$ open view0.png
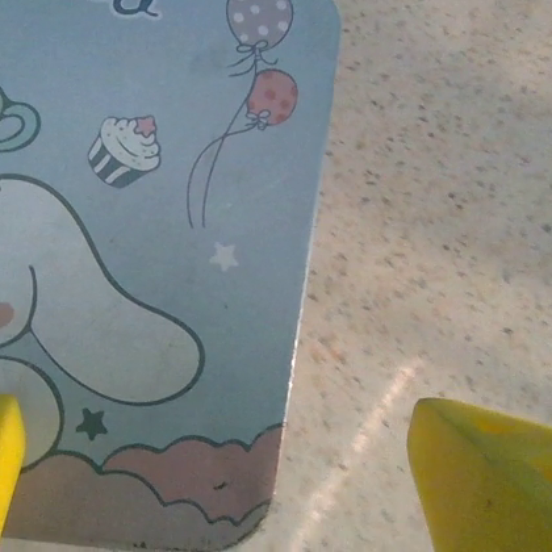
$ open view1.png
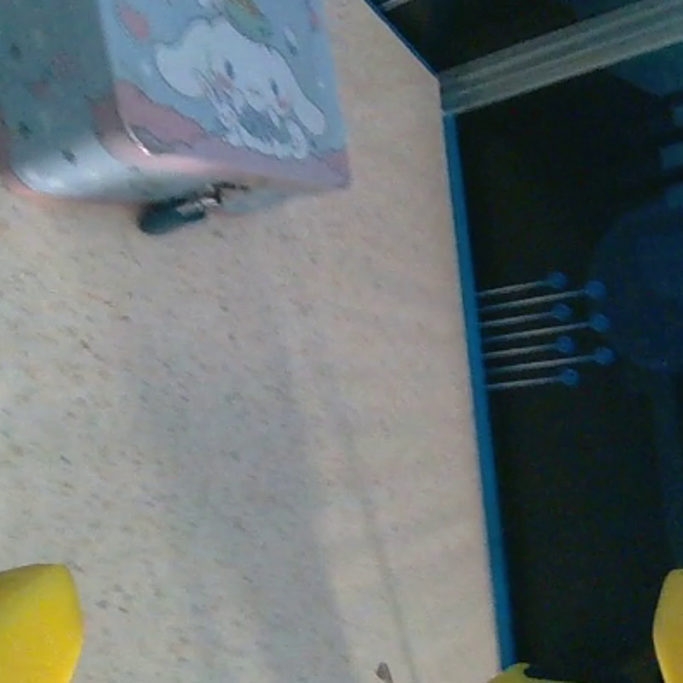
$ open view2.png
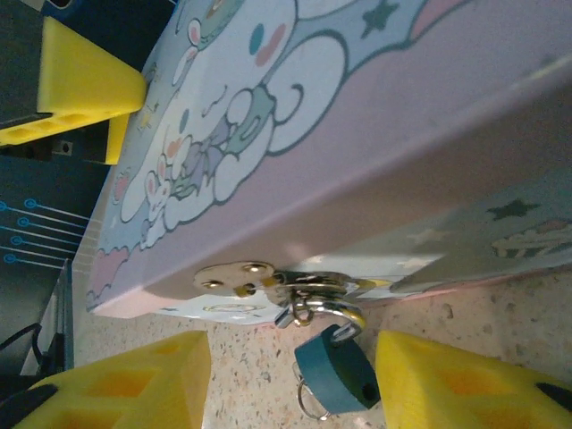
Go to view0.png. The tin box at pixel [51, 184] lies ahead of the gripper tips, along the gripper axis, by 2.7cm.
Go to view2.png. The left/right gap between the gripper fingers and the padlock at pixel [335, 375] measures 1.3cm right.
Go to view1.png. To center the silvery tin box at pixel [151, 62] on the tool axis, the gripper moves 8.4cm left and 5.6cm up.
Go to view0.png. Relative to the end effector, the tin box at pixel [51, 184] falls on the left.
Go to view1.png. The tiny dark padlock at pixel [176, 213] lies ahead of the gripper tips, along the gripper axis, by 25.8cm.
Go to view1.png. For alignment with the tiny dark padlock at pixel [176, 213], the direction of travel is left.
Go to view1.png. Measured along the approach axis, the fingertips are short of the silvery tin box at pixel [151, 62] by 20.8cm.
